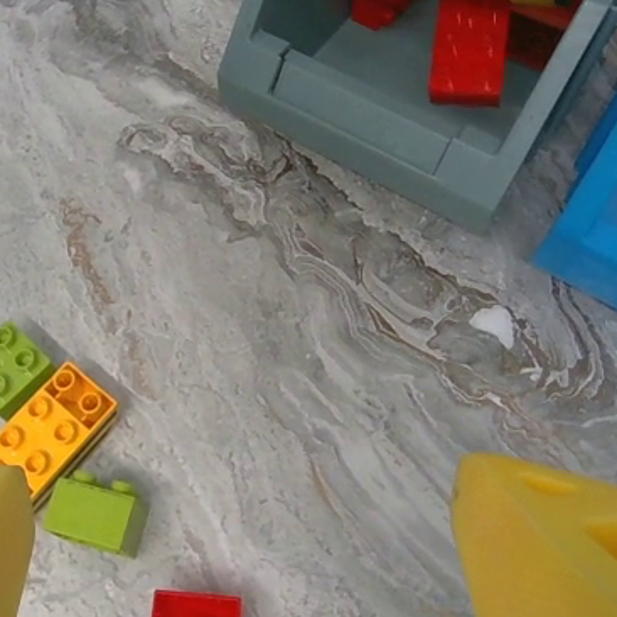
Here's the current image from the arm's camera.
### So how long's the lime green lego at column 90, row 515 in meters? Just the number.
0.038

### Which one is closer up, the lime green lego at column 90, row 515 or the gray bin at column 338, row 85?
lime green lego

